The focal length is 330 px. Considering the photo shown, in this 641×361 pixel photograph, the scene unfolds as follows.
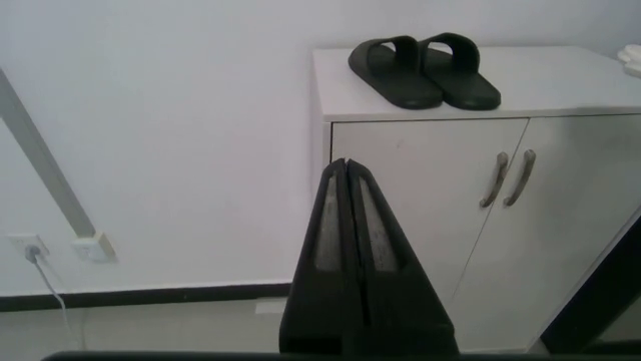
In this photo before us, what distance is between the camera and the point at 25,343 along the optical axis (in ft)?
3.196

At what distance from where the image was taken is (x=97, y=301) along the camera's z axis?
103.9cm

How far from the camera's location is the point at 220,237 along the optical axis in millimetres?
940

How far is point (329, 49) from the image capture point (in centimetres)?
68.2

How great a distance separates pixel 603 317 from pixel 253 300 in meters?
1.039

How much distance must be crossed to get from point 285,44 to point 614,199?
689 millimetres

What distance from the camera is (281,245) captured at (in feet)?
3.222

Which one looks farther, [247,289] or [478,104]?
[247,289]

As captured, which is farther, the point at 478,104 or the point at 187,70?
the point at 187,70

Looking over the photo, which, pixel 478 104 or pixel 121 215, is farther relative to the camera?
pixel 121 215

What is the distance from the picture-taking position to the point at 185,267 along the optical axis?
1.002 metres

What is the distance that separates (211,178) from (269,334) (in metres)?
0.535

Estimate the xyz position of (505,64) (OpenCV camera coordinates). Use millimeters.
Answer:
(358, -227, 603)

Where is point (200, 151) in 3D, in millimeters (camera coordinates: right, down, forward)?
(-278, -78, 778)

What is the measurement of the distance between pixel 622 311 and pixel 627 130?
2.095ft

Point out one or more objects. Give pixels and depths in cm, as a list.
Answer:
- white cabinet (421,191): 50.6 cm
- black slippers (426,73): 50.0 cm

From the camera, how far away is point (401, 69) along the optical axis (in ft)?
1.657

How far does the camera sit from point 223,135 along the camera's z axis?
0.761 meters
